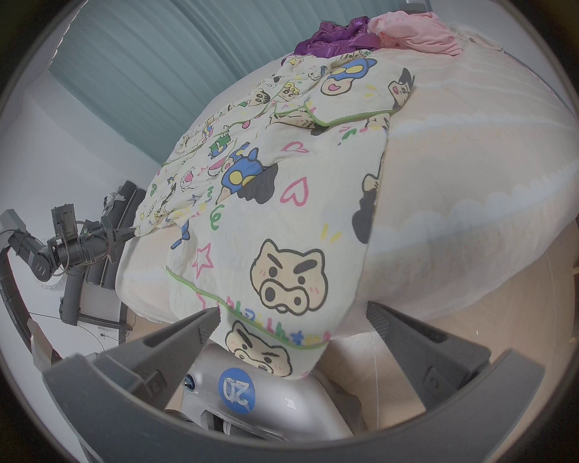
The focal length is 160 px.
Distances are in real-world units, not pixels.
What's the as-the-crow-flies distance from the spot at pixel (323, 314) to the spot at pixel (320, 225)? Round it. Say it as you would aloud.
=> Two inches
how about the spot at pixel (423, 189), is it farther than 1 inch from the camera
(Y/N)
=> Y
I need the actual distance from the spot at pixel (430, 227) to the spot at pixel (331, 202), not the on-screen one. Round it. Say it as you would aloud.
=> Two inches
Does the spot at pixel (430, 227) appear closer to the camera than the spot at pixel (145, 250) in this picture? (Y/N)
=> Y
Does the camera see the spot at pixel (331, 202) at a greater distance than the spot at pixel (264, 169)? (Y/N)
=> N
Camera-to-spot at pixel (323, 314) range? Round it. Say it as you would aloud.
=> Three inches
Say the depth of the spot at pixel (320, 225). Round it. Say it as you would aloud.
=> Three inches
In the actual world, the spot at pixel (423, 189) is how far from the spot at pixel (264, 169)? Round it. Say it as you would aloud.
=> Four inches
